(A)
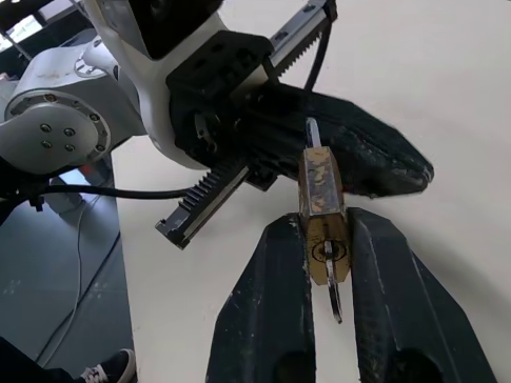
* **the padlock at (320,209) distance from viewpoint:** 9.1 centimetres.
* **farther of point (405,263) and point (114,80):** Point (114,80).
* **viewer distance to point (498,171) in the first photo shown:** 22.3 centimetres.
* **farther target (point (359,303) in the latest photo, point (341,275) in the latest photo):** Point (341,275) in the latest photo.
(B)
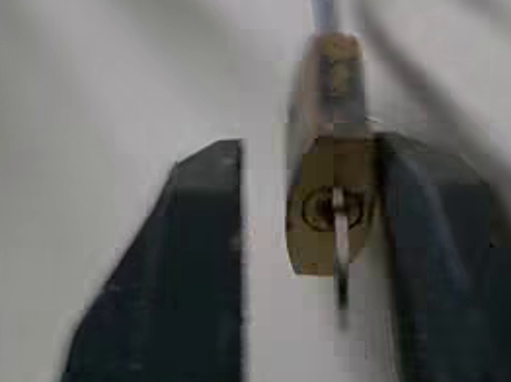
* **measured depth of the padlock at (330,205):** 9.8 centimetres.
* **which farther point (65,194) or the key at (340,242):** Point (65,194).
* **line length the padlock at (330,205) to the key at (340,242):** 0.5 centimetres.
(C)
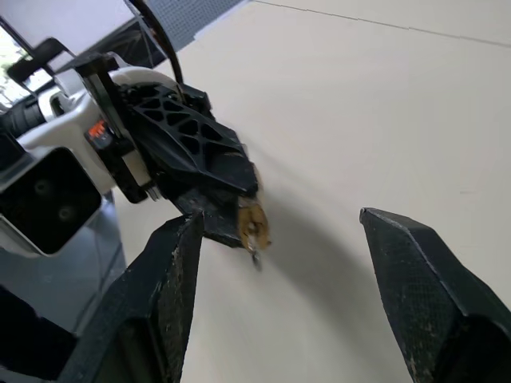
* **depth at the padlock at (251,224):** 12.0 centimetres.
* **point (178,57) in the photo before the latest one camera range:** 14.4 centimetres.
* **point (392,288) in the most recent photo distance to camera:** 8.0 centimetres.
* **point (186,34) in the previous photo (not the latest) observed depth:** 14.4 centimetres.
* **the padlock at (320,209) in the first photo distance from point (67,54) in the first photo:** 20.4 centimetres.
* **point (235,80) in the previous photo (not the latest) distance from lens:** 13.6 centimetres.
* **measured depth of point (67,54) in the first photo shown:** 23.6 centimetres.
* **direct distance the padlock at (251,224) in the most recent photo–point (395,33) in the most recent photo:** 32.2 centimetres.
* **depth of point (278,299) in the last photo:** 20.7 centimetres.
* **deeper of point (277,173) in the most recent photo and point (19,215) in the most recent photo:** Point (277,173) in the most recent photo.
